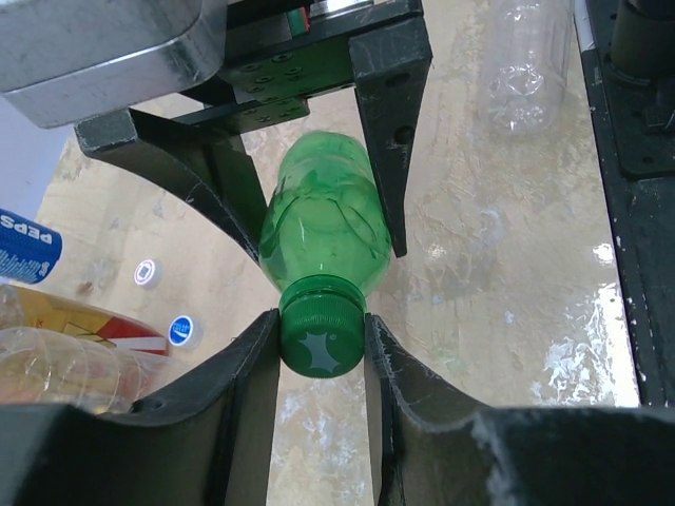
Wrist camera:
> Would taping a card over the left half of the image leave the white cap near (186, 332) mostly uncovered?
no
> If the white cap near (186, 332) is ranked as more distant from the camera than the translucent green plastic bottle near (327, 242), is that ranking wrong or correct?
correct
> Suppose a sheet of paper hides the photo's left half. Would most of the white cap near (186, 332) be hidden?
yes
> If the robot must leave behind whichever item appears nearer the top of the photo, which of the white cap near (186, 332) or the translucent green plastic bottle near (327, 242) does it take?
the white cap
